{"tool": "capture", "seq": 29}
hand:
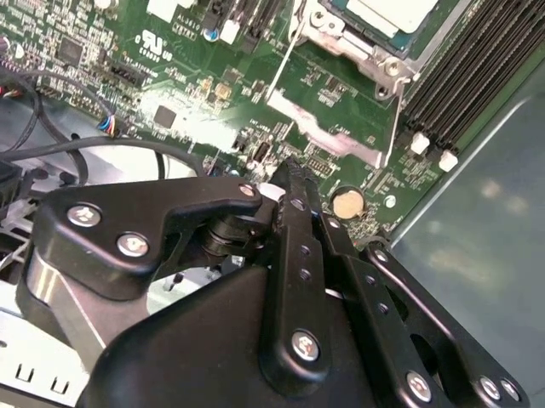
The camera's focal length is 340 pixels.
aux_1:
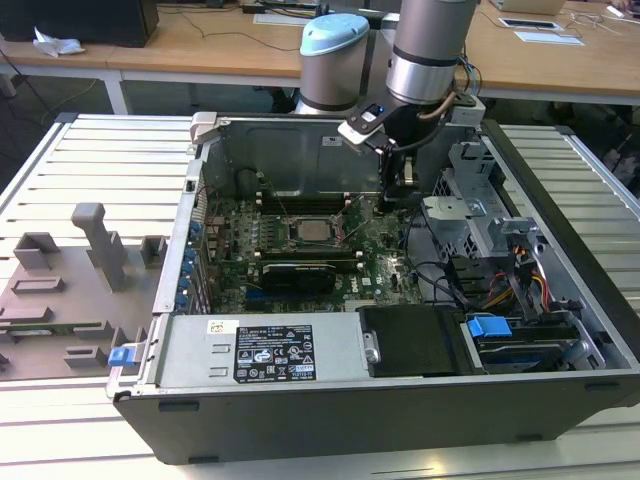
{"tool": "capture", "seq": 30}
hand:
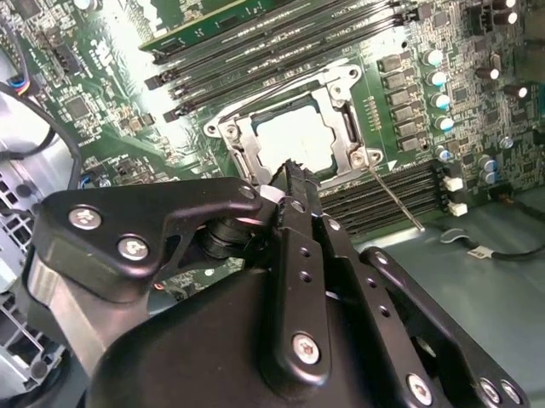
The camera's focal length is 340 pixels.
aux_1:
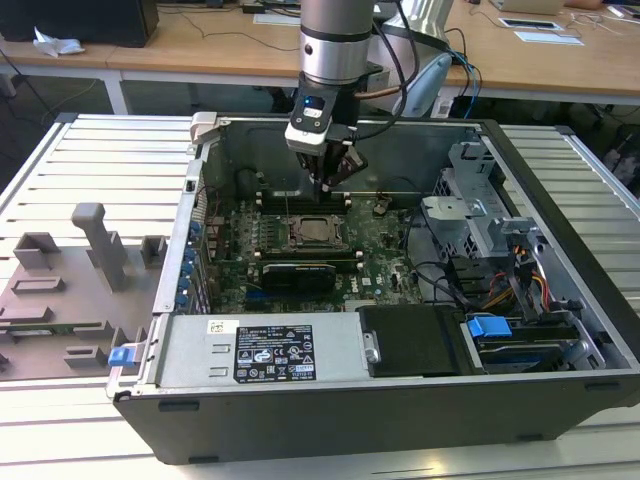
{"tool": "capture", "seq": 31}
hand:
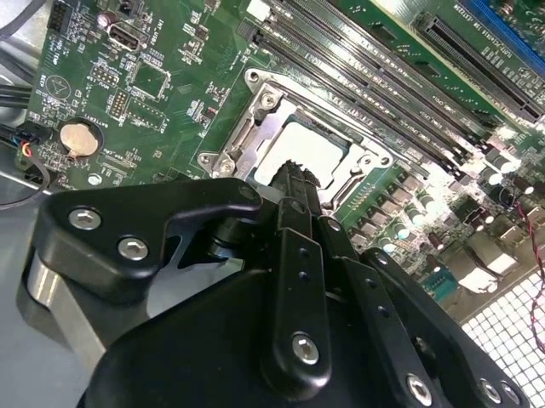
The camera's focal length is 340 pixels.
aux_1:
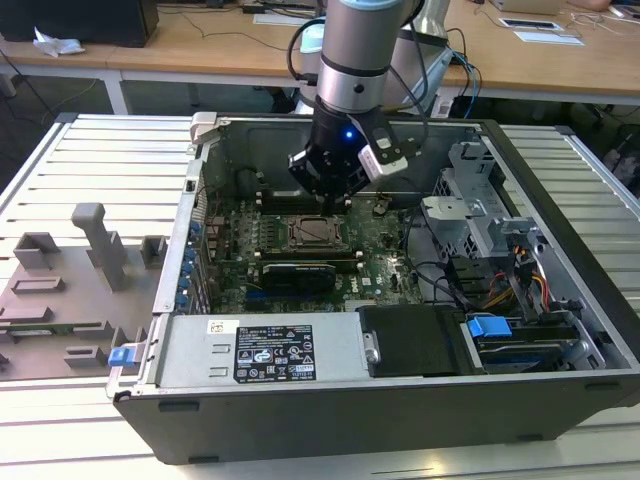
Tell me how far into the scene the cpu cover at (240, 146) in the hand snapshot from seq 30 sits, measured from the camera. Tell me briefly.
Estimated at 219mm.
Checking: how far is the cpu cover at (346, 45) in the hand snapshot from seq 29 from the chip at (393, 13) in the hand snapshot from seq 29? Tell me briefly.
Around 26mm.
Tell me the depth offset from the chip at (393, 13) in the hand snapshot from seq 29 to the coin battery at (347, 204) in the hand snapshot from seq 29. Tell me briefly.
Something like 51mm.
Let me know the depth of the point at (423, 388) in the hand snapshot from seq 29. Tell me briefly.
Close to 66mm.
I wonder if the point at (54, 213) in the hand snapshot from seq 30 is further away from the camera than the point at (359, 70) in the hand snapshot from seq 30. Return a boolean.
false
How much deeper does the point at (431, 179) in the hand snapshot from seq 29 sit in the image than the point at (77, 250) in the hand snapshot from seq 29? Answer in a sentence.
The point at (431, 179) in the hand snapshot from seq 29 sits 146mm further back.
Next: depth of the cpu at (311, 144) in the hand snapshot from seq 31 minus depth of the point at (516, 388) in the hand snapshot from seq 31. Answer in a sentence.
It's 110mm deeper.
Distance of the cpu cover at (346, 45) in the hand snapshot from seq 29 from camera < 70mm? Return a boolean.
false
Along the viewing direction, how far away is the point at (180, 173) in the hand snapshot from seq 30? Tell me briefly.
Approximately 233mm.
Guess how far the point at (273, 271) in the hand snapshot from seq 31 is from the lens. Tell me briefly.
Around 85mm.
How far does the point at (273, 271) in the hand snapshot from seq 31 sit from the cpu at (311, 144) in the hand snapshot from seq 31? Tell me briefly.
Roughly 119mm in a straight line.
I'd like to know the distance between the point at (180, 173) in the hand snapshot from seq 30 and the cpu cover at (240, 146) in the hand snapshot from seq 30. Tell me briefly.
Around 47mm, point to point.
